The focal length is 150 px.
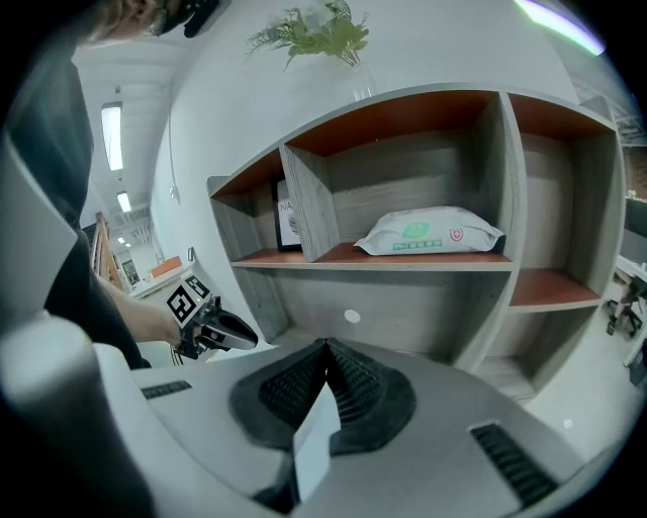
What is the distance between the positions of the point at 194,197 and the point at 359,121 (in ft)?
3.318

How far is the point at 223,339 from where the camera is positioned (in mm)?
242

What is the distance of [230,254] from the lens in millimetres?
431

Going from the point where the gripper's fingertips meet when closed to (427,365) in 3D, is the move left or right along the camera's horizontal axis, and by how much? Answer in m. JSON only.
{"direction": "right", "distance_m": 0.055}

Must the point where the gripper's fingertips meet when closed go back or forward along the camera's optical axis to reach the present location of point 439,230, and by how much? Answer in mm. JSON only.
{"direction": "forward", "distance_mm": 64}

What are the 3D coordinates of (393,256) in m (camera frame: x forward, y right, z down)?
(0.215, 0.101, -0.007)

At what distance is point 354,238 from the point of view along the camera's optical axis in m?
0.349

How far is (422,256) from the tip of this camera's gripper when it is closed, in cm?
17.6

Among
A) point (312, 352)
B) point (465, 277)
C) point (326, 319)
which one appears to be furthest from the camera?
point (326, 319)

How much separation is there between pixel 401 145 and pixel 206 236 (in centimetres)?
101.3

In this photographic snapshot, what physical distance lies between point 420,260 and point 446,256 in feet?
0.125

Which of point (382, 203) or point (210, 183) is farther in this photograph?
point (210, 183)

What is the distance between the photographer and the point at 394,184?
0.875ft

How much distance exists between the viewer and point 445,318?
0.306m

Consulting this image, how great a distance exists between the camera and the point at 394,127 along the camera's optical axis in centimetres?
19.4

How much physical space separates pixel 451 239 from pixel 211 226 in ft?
3.113

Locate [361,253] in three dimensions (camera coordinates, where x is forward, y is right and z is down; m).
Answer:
(0.263, 0.063, -0.014)

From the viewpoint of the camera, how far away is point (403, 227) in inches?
7.56

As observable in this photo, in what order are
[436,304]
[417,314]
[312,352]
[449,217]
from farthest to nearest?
[417,314], [436,304], [449,217], [312,352]

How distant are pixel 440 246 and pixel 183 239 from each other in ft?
5.682

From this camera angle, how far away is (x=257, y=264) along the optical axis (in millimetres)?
354

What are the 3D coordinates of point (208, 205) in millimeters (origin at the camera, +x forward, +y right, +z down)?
(645, -595, -283)

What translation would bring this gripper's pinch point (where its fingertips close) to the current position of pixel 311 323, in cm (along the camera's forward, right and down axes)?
(44.8, -4.4, 18.1)

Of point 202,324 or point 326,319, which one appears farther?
point 326,319

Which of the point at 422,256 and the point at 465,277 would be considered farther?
the point at 465,277

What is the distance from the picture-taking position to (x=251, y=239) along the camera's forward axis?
49.3 centimetres

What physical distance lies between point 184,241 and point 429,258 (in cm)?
169.4
